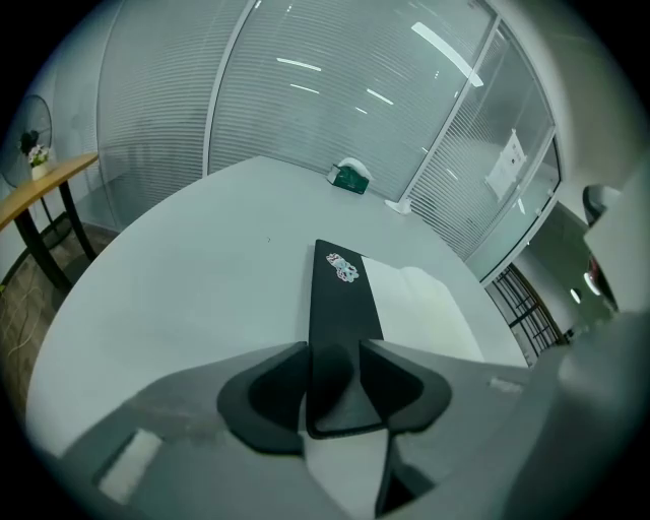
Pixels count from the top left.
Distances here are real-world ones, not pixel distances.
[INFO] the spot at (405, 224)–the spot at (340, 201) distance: 29 cm
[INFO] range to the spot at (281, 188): 37 cm
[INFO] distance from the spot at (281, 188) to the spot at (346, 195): 26 cm
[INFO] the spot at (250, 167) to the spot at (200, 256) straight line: 43 cm
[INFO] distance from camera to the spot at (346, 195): 54 cm
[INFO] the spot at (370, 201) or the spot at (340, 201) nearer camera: the spot at (340, 201)
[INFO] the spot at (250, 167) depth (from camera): 42 cm
